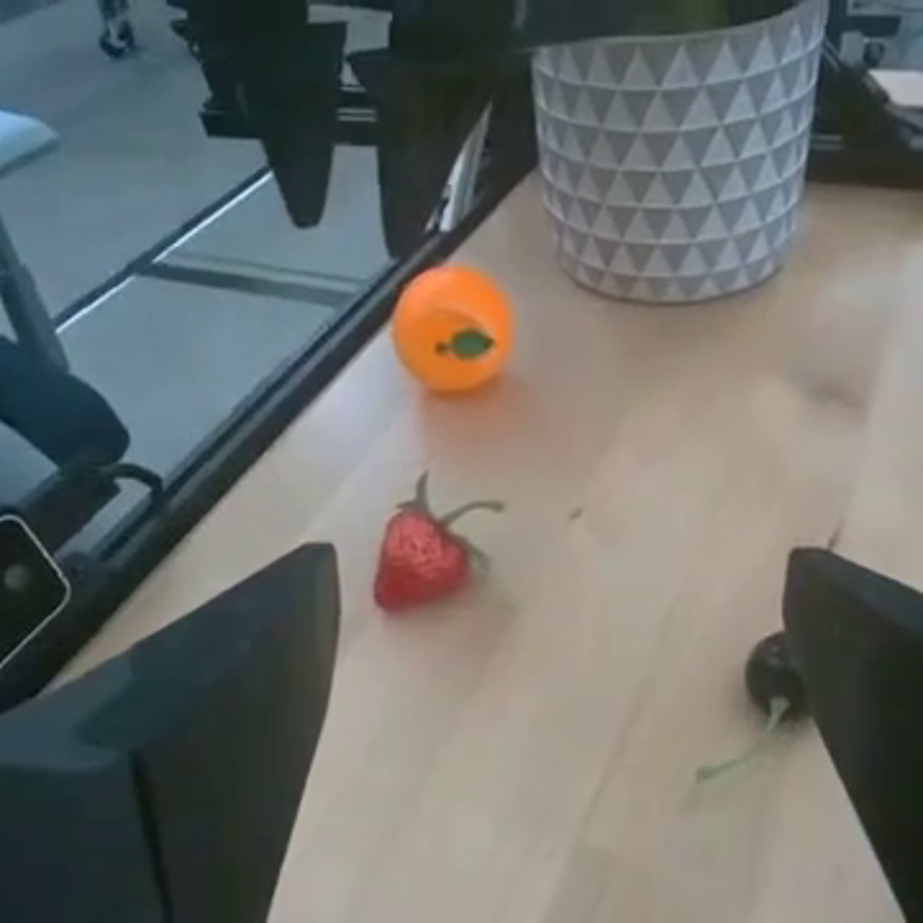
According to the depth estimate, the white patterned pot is 365 mm from the camera.
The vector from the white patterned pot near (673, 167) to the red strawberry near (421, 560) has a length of 211 mm.
